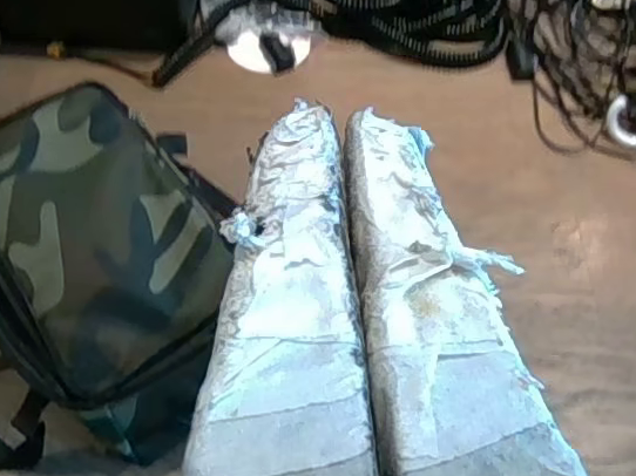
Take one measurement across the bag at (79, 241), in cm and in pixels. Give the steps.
Actual span ≈ 37.2 cm
Edges: (9, 469), (122, 103)
Span in pixels = √((122 - 9)² + (469 - 103)²) = 383 px
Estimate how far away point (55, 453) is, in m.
0.741
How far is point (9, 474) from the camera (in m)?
0.730
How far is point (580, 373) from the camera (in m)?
0.793
